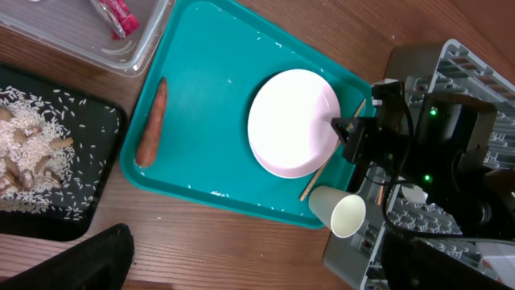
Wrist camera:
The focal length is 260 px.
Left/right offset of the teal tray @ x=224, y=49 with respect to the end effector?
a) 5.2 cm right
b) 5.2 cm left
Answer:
b) 5.2 cm left
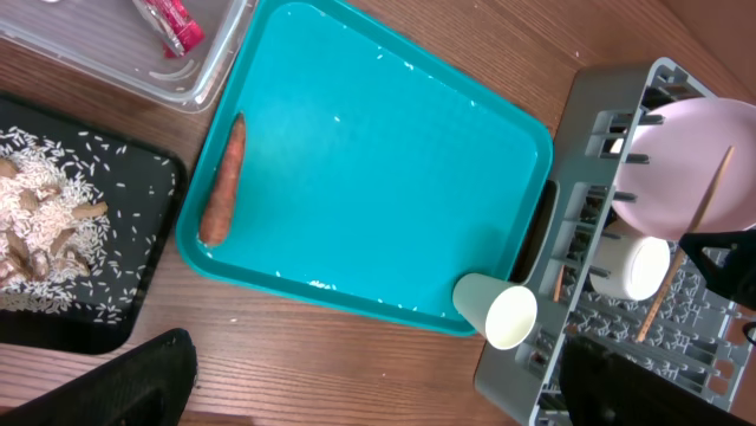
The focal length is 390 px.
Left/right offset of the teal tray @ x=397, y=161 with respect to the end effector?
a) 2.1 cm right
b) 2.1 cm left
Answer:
a) 2.1 cm right
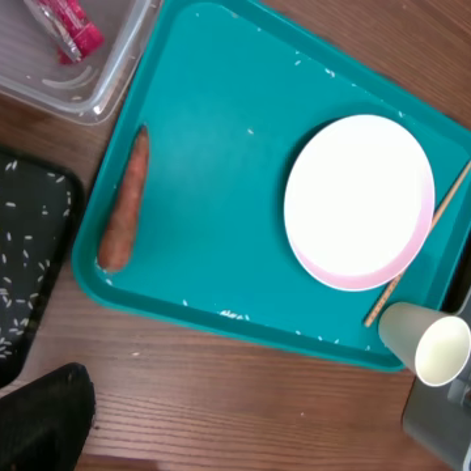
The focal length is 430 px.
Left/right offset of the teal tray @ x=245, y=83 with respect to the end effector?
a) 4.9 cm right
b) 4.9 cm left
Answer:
b) 4.9 cm left
